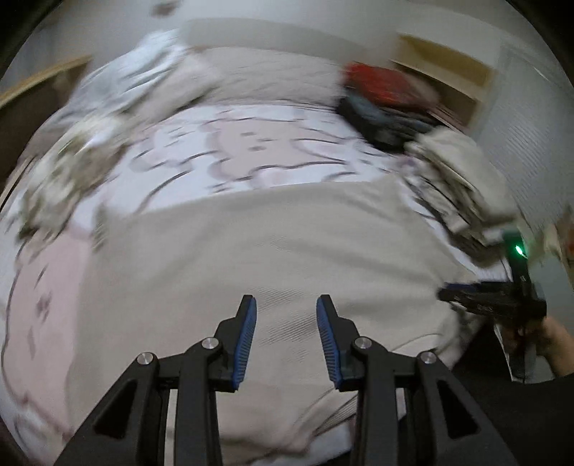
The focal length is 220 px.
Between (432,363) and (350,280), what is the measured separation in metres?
0.200

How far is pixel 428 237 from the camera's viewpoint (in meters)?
0.340

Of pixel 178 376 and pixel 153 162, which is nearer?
pixel 178 376

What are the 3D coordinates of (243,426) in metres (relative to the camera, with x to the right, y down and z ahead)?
(-0.036, 0.156, 0.139)

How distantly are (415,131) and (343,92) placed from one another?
11.24 inches

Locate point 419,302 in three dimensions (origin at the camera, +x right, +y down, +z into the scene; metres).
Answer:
(0.177, 0.075, 0.245)

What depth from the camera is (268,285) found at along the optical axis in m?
0.239

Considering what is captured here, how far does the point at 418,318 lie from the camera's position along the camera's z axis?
0.754 feet

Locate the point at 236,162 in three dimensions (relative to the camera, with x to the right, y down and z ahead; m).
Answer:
(-0.093, -0.160, 0.399)

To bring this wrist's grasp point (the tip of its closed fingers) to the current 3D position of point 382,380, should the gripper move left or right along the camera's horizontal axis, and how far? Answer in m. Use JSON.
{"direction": "right", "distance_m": 0.032}

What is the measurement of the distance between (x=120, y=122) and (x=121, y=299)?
1.411 ft

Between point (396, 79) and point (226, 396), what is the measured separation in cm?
91.0

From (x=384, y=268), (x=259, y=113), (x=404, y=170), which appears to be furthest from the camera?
(x=259, y=113)

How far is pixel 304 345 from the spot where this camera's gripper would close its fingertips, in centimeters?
9.5

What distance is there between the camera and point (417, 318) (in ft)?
0.753

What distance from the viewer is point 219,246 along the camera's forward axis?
0.872ft

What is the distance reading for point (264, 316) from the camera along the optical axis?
215 mm

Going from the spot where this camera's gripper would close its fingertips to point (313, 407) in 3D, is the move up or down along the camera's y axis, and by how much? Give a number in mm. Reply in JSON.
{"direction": "down", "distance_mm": 109}

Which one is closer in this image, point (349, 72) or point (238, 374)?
point (238, 374)

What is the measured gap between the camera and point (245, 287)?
23.2cm

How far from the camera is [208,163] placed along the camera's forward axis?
1.272 feet

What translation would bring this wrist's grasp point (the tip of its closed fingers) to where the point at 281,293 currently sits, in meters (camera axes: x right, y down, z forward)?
(-0.003, 0.018, 0.104)

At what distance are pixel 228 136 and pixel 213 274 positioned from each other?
38.4 cm

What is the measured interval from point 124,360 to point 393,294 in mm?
312

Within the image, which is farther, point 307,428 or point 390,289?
point 390,289

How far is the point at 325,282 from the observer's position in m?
0.252

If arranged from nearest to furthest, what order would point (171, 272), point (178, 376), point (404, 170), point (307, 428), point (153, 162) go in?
point (178, 376) < point (307, 428) < point (171, 272) < point (153, 162) < point (404, 170)
